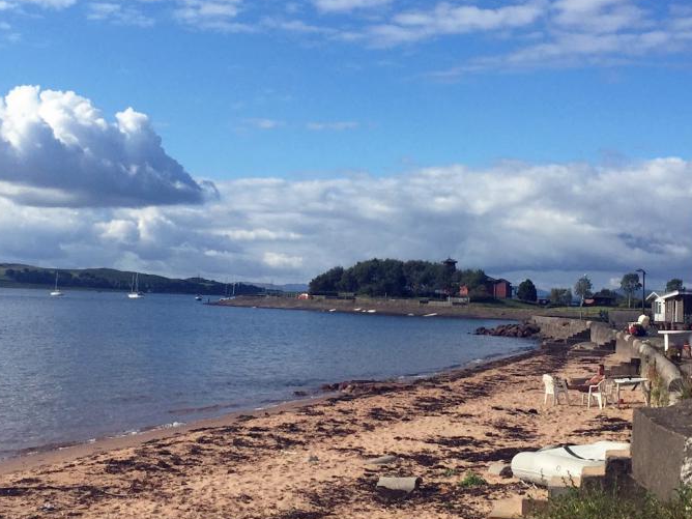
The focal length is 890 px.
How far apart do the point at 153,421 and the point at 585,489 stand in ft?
59.7

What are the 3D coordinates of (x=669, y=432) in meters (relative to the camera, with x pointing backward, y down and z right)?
(-6.87, 1.34, 2.51)

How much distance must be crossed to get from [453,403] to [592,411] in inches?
199

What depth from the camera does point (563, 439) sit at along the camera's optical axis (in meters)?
16.4

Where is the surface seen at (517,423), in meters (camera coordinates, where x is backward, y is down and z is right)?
(-19.82, 3.67, 3.83)

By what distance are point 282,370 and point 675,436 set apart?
35089 millimetres

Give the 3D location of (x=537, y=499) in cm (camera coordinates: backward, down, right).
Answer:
(-849, 231, 183)

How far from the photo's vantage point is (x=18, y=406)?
25.6m

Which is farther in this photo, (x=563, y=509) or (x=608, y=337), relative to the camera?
(x=608, y=337)

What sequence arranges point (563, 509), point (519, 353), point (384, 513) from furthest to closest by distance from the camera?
point (519, 353) > point (384, 513) > point (563, 509)

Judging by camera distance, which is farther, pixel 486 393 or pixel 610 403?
pixel 486 393

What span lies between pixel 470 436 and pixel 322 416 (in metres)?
5.41

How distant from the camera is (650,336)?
41.6m

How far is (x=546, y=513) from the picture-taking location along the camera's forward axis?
6.16m

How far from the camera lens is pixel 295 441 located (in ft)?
59.5

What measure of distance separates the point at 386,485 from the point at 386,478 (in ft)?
1.18

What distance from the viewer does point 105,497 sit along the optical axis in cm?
1294

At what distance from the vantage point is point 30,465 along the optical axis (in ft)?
54.3

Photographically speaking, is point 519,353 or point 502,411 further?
point 519,353

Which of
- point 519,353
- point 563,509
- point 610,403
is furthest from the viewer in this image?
point 519,353

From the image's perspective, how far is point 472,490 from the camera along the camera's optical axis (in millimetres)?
11743

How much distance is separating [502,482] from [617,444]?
2.22 m

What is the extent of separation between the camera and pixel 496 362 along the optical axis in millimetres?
46529
